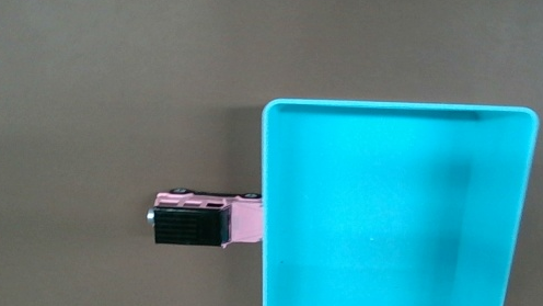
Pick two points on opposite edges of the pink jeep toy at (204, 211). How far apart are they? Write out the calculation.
Real size ≈ 6.1 cm
Opposite edges: (203, 245), (206, 192)
Size in pixels = sqrt((206 - 203)^2 + (245 - 192)^2) = 53 px
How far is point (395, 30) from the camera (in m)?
0.441
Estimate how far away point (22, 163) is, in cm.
47.3
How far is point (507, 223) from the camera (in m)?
0.410
